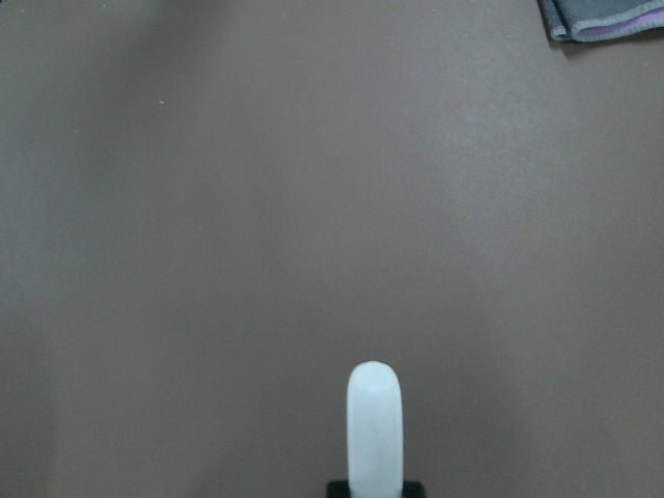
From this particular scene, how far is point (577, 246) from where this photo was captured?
10.66 inches

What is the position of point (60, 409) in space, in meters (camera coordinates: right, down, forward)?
(-0.170, 0.101, 0.298)

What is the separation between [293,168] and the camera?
321 millimetres

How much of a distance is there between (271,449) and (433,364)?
0.334 feet

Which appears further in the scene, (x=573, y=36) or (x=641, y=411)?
(x=573, y=36)

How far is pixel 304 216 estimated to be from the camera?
309 mm

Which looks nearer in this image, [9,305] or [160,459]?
[160,459]

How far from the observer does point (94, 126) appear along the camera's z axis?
366 millimetres

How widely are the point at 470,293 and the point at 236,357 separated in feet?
0.469

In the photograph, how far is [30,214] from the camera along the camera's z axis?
351 millimetres

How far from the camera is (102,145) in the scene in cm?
35.9

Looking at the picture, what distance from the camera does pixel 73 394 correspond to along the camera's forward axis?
300 mm

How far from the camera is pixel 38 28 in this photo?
0.414 m

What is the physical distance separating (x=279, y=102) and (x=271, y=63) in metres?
0.035

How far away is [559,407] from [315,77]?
0.849ft

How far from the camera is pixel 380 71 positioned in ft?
1.091

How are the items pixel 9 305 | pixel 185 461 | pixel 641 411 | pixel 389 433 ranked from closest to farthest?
pixel 389 433 → pixel 641 411 → pixel 185 461 → pixel 9 305

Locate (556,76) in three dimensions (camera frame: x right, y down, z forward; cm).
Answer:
(14.3, -10.9, 30.6)

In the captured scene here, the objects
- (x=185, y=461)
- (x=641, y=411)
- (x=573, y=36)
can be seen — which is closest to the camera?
(x=641, y=411)

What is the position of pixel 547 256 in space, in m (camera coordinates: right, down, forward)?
(0.121, 0.005, 0.272)

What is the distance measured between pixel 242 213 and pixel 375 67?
137mm

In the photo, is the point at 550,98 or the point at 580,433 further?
the point at 550,98

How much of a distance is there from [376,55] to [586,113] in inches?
5.63
